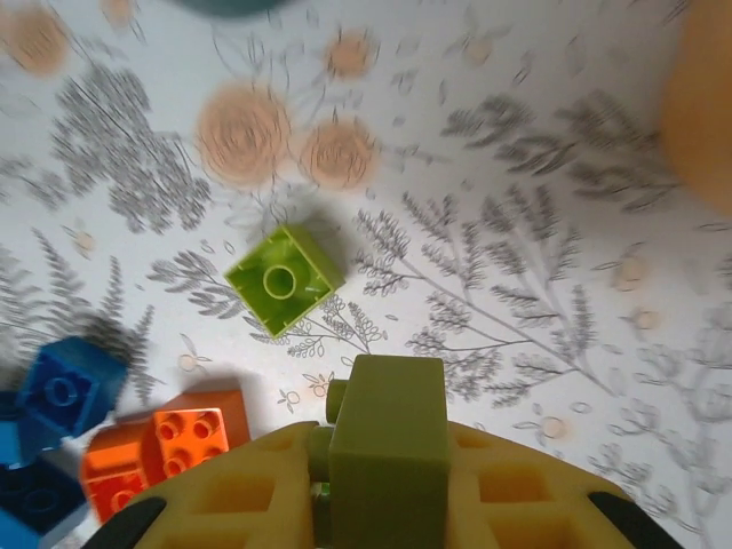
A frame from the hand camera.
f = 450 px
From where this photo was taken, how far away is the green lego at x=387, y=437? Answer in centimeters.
7.3 cm.
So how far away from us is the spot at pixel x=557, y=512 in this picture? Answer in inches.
2.3 in.
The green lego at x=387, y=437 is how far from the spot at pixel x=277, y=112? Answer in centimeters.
14.8 cm.
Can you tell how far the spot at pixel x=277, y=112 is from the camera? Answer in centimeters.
18.1 cm.
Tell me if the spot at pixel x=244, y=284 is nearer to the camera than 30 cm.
Yep.
